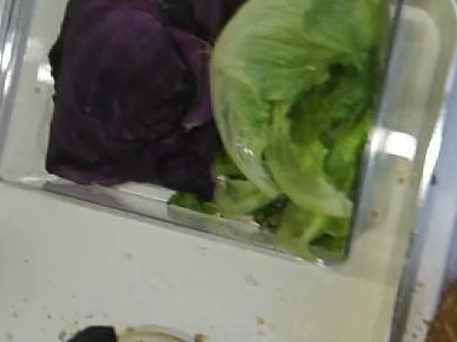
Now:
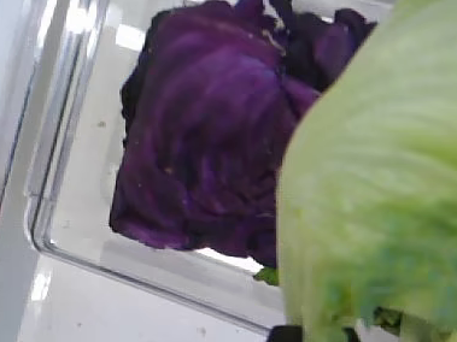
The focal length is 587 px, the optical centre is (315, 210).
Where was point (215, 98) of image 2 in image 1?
[118, 46]
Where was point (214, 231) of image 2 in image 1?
[127, 158]
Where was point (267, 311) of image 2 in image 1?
[182, 232]
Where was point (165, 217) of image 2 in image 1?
[88, 151]
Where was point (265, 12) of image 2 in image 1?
out of view
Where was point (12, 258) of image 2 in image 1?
out of view
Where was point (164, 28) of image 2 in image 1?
out of view
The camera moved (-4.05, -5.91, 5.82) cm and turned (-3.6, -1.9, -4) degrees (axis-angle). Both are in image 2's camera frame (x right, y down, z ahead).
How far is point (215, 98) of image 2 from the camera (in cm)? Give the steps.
In image 1: (118, 46)
Lens distortion: small
With the camera's turn undone = (118, 46) rotated by (3.6, 1.9, 4) degrees = (149, -6)
Parallax in y = -6 - 98 = -104 px
Pixels from centre = -6 - 210 = -216 px
Depth = (focal length * move down - pixels from centre * move ahead) / parallax = (587 * (-5.91) - (-216) * 5.82) / (-104) = (-3469.17 - (-1257.12)) / (-104) = -2212.05 / (-104) = 21.3 cm
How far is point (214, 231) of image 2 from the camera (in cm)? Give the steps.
In image 1: (127, 158)
Lens distortion: small
With the camera's turn undone = (127, 158) rotated by (3.6, 1.9, 4) degrees = (152, 109)
Parallax in y = 109 - 231 = -122 px
Pixels from centre = 109 - 210 = -101 px
Depth = (focal length * move down - pixels from centre * move ahead) / parallax = (587 * (-5.91) - (-101) * 5.82) / (-122) = (-3469.17 - (-587.82)) / (-122) = -2881.35 / (-122) = 23.6 cm
